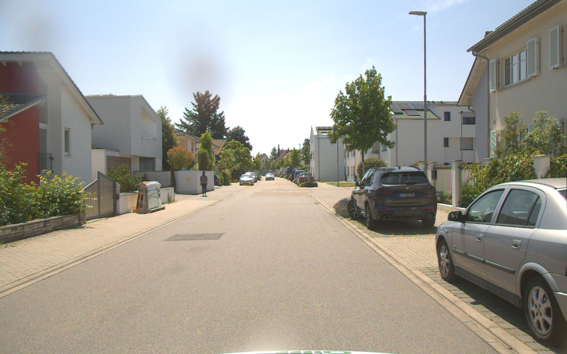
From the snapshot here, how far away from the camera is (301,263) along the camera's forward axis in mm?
8363

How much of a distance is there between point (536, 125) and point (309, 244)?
8.49m

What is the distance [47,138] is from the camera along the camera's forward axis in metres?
22.1

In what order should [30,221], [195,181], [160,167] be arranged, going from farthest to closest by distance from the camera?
[160,167], [195,181], [30,221]

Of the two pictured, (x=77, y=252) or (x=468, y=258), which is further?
(x=77, y=252)

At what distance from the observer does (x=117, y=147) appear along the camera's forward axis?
3367 centimetres

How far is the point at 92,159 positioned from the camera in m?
30.9

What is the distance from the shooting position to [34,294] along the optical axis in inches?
257

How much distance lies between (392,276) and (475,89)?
34847mm

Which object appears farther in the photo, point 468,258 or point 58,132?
point 58,132

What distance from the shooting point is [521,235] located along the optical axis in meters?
4.73

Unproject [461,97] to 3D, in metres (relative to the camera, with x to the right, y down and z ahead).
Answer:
(14.28, -6.07, 39.35)

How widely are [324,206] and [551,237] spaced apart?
64.3ft

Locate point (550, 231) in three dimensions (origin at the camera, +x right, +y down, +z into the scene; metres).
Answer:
(2.34, 0.49, 4.25)

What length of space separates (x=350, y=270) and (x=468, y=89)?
34711 mm

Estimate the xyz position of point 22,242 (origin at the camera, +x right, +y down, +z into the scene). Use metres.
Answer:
(-6.22, 1.52, 11.15)

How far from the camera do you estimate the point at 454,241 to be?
6.53 metres

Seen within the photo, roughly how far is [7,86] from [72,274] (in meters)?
16.4

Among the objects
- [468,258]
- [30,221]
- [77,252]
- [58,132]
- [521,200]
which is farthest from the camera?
[58,132]

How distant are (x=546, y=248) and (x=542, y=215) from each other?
0.44 m

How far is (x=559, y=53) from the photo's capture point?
614 inches

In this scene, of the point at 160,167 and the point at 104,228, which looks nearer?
the point at 104,228

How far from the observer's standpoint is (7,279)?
7.43 metres
